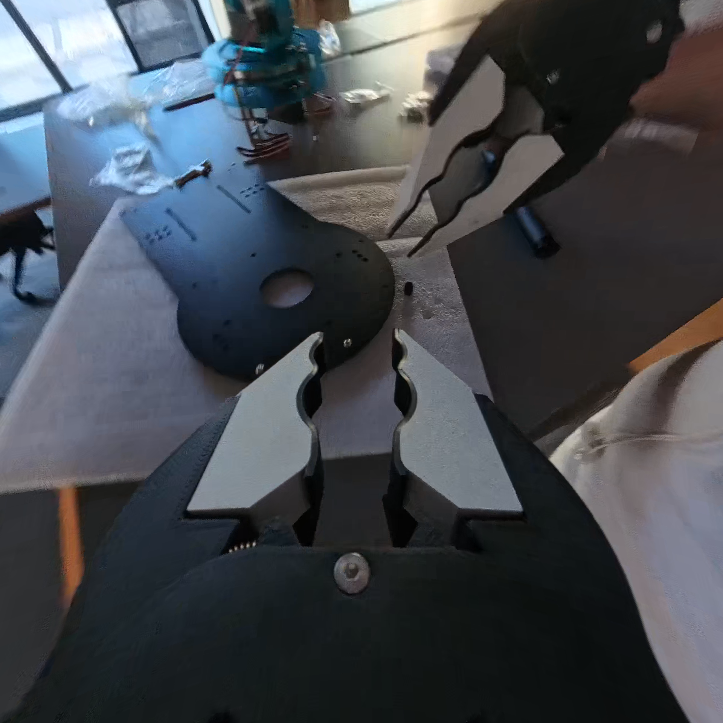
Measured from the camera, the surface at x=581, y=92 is 6.2 inches away.
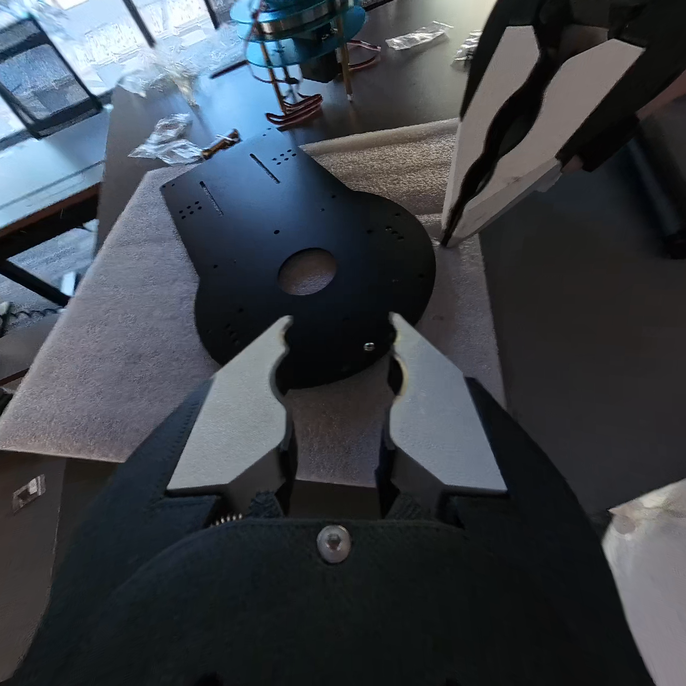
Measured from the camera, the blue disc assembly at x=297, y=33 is 9.3 inches away.
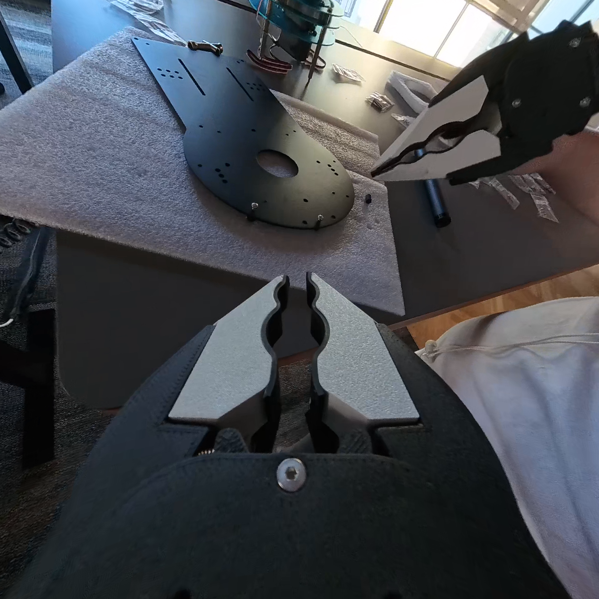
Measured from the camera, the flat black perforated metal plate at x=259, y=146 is 9.4 inches away.
